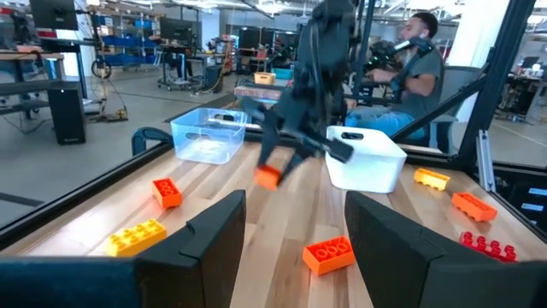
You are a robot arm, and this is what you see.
If the orange-red block near (327, 256) and the small yellow block near (130, 242) were both pushed leftward across the camera's view, which of the small yellow block near (130, 242) or the orange-red block near (327, 256) would be in the lead?
1. the orange-red block 2. the small yellow block
Answer:
2
To separate the small yellow block near (130, 242) from the gripper, is it good advice to move the small yellow block near (130, 242) toward the camera image's left?
1. yes 2. no
Answer:
1
